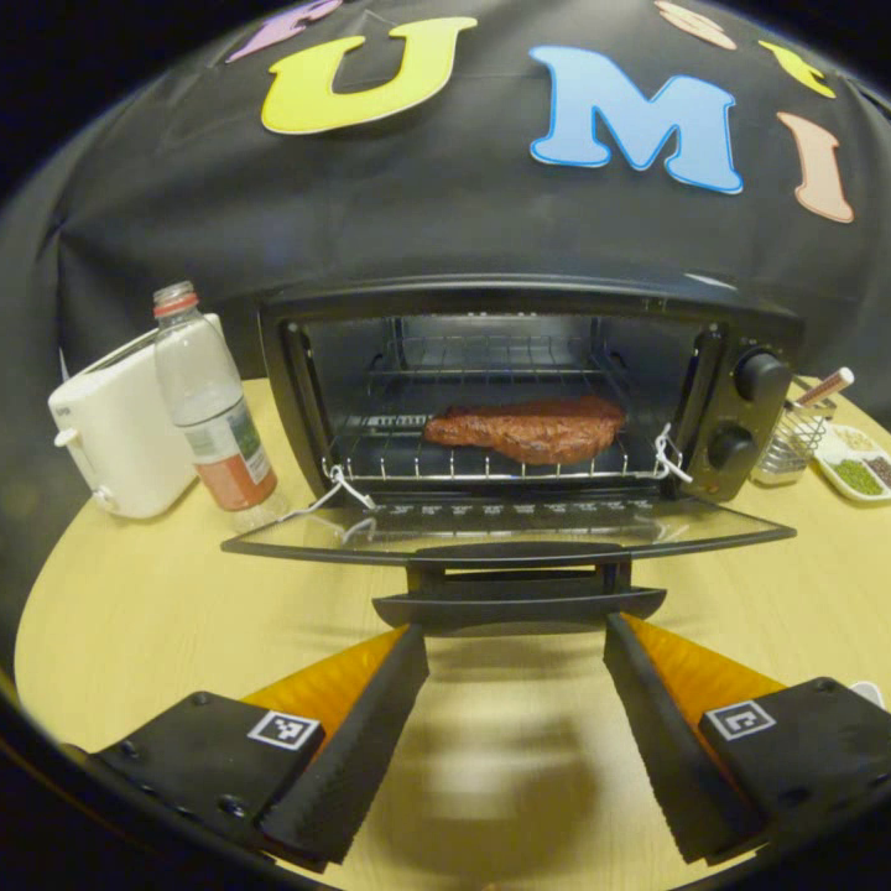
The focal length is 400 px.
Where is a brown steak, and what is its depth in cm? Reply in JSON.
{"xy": [547, 431], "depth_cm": 32.5}
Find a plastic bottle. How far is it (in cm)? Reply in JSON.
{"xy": [196, 369], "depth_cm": 20.4}
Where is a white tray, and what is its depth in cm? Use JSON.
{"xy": [833, 449], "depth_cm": 36.3}
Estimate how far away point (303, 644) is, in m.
0.210
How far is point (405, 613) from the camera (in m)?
0.134
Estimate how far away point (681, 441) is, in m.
0.271
